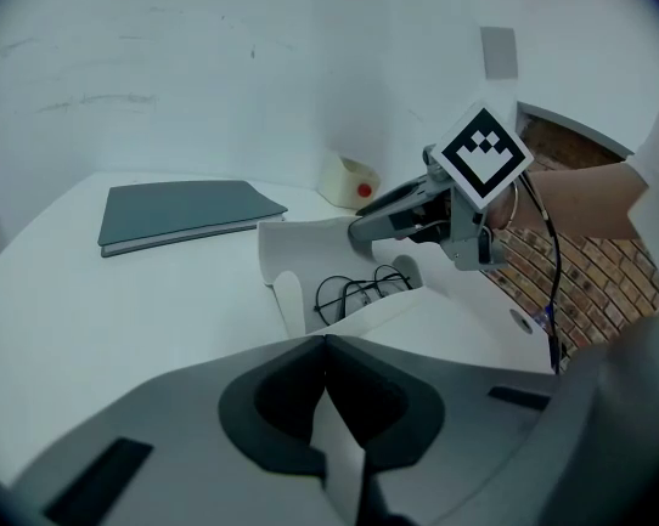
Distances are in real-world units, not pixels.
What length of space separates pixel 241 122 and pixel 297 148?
136 mm

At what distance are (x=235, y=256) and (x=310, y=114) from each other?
0.36m

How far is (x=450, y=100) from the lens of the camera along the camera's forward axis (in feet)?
1.48

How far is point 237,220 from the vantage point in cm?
20.0

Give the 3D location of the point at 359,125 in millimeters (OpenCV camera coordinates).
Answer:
(79, -351, 395)

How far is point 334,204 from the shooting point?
402 mm

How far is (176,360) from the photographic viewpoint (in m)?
0.09

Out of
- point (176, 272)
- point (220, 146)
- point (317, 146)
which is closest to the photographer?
point (176, 272)

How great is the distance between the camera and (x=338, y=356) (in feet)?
0.30

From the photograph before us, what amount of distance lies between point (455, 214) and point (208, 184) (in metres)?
0.34

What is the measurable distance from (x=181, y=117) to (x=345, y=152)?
1.250 feet

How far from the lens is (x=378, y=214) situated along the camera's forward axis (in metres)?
0.17

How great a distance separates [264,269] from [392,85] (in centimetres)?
56.1

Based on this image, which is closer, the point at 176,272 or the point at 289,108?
the point at 176,272

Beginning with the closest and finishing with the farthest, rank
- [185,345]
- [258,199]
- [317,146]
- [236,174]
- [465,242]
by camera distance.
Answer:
[185,345], [465,242], [258,199], [236,174], [317,146]

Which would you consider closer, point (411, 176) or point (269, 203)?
point (269, 203)

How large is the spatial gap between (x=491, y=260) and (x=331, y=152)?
41.2cm

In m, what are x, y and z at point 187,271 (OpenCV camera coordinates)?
(-0.124, 0.009, 0.137)

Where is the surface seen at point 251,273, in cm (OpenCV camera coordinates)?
(-7.4, 1.1, 16.5)

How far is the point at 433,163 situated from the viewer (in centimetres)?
16.3

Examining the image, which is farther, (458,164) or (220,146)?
(220,146)

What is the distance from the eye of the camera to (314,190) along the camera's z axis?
454mm

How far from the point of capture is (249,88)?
0.24m
